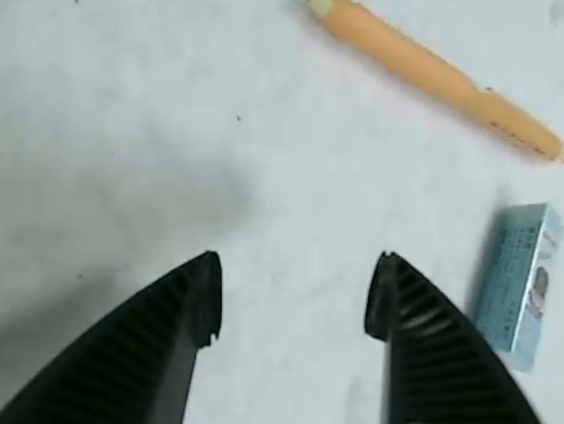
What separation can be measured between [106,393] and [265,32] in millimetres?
117

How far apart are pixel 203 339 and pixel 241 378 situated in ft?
0.139

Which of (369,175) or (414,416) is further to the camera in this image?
(369,175)

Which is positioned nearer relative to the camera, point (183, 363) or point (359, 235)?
point (183, 363)

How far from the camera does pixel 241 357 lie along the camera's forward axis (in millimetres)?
159

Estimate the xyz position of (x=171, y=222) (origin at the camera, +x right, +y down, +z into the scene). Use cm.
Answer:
(-2.9, 0.3, 14.9)

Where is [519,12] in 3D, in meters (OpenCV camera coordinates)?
(0.105, -0.089, 0.261)

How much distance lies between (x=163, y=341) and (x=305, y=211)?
0.265 ft

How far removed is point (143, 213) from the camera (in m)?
0.145

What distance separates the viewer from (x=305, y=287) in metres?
0.174

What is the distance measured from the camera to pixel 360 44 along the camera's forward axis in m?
0.187

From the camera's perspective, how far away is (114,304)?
0.139m

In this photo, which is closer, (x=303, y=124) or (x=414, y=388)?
(x=414, y=388)

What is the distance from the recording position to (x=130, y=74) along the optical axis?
0.477ft

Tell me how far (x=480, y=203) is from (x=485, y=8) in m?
0.083

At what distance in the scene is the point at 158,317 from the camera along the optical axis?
4.30 inches

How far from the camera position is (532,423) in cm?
8.7

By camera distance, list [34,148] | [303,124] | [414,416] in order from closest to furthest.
[414,416], [34,148], [303,124]

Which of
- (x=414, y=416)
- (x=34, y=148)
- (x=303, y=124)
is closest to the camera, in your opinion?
(x=414, y=416)

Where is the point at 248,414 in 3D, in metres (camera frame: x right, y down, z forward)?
(-0.009, 0.055, 0.158)

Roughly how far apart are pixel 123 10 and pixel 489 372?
117 mm

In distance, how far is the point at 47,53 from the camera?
5.24 inches

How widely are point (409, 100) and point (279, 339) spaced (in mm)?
101
